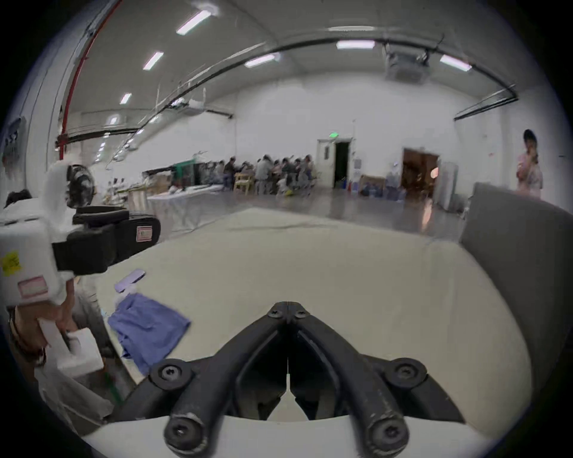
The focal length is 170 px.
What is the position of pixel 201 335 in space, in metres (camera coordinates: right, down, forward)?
(-0.241, 0.303, 0.382)

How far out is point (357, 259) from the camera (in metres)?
0.776

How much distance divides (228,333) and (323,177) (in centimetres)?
720.7

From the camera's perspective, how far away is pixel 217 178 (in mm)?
6015

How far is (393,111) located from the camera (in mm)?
4630

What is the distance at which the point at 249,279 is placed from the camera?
0.644 meters

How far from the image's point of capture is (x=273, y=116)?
22.051ft

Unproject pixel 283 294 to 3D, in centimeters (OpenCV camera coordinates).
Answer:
(-1.1, 23.0, 56.6)

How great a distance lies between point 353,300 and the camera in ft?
1.724

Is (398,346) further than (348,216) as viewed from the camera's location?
No

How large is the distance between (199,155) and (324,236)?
11011 mm

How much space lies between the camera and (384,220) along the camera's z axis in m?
3.250

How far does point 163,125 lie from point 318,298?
1287.1cm

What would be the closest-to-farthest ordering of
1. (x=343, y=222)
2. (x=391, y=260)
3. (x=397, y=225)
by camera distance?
(x=391, y=260) < (x=343, y=222) < (x=397, y=225)

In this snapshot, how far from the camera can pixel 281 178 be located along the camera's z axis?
497.1cm

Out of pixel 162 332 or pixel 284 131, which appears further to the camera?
pixel 284 131

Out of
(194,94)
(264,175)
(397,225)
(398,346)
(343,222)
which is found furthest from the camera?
(194,94)

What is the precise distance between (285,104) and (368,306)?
8.267 metres

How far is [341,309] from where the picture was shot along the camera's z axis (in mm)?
491

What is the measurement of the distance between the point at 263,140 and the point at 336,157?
3.491m

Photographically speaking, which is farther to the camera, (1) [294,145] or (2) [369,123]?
(1) [294,145]

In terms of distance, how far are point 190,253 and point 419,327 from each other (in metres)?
1.041

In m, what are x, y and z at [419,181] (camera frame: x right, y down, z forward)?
(5.741, -2.064, 5.666)
